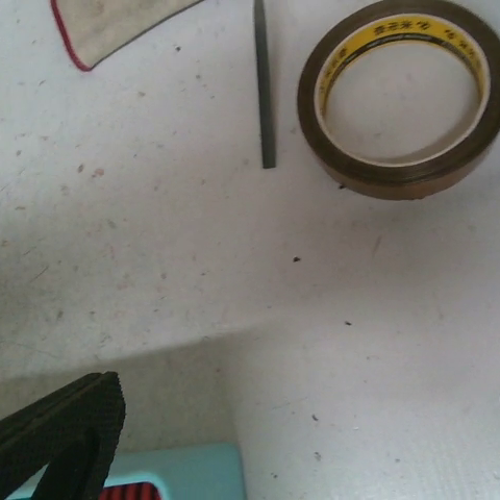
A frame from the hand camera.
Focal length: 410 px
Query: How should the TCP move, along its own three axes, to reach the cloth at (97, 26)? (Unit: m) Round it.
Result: 0.13 m left / 0.08 m up / 0.21 m forward.
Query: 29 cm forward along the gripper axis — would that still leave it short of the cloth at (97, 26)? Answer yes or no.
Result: No.
